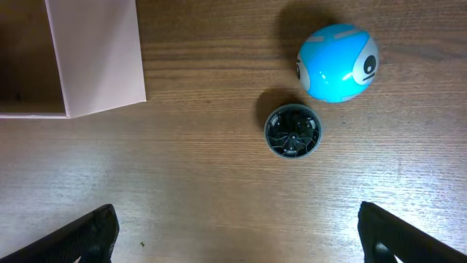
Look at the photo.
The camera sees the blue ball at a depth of 7 inches.
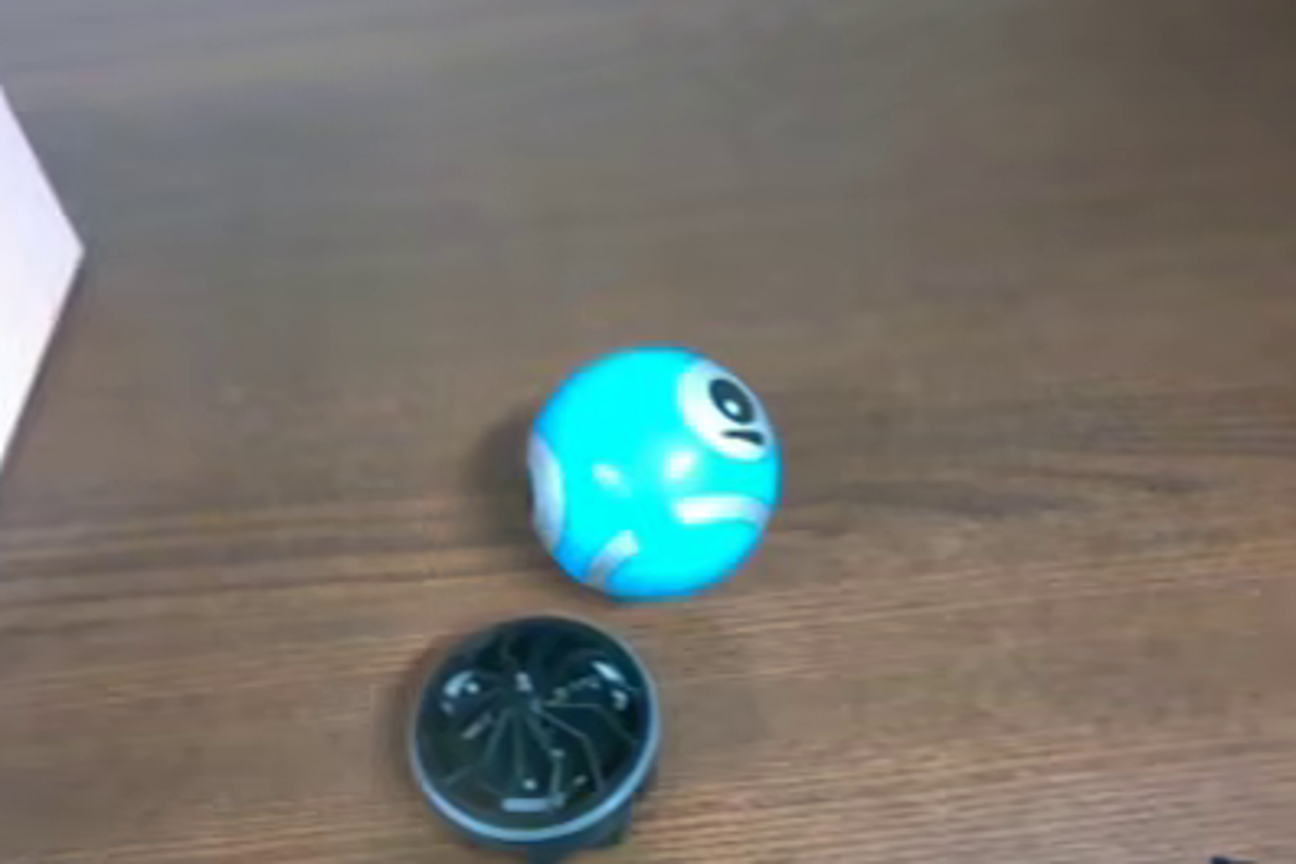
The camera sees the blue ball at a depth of 9 inches.
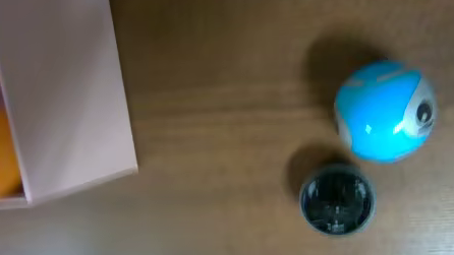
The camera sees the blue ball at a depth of 7 inches.
